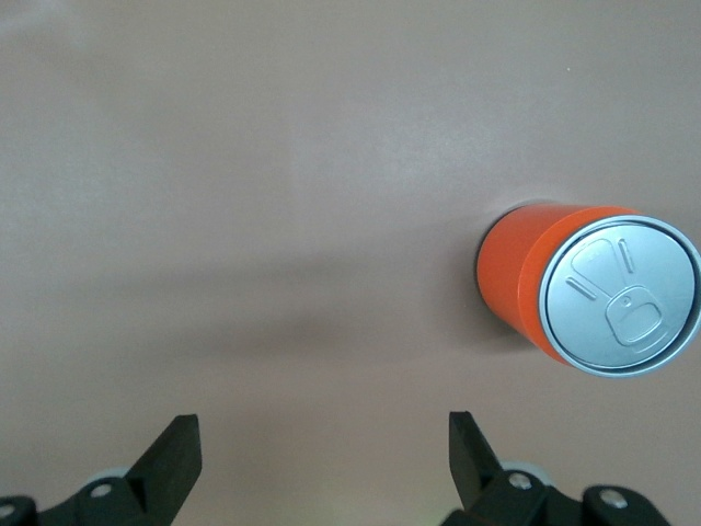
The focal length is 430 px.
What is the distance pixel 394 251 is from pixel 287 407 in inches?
11.65

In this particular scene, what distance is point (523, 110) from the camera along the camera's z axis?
0.578 metres

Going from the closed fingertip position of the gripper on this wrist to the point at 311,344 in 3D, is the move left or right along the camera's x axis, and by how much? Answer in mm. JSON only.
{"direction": "left", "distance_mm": 52}

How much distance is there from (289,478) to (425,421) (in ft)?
0.789

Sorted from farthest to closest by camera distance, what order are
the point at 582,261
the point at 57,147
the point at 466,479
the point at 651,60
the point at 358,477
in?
the point at 358,477 → the point at 57,147 → the point at 651,60 → the point at 582,261 → the point at 466,479

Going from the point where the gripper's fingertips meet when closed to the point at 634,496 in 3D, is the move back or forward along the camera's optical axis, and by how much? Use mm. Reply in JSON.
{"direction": "back", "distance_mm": 65}

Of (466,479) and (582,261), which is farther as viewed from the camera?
(582,261)

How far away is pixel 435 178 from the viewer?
1.958 feet

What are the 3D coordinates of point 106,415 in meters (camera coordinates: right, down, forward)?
(-0.396, 0.243, 0.675)

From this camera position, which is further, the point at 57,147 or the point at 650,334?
the point at 57,147

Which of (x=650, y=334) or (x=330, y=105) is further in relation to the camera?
(x=330, y=105)

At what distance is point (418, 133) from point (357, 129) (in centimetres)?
8.5

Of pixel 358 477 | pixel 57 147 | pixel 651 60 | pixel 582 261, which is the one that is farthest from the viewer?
pixel 358 477

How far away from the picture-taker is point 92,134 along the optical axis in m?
0.600

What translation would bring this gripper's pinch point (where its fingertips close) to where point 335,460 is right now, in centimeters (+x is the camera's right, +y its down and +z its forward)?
(-1.7, 25.5, 51.3)

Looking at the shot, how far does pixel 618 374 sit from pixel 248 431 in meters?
0.524

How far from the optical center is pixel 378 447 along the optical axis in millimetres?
671

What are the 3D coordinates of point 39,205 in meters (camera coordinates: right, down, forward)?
(-0.462, -0.087, 0.619)

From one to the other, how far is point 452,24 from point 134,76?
44.2 centimetres

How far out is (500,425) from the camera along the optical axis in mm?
658

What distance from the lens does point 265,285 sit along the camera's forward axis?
0.631 metres

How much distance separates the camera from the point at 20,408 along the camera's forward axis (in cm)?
67.6

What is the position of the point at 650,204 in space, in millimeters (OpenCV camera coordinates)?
(420, -85, 595)

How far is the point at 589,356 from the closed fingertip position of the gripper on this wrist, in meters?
0.364

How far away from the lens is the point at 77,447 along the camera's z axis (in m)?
0.687

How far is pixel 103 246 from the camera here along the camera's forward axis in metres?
0.627

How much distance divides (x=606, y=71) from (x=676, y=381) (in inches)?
18.44
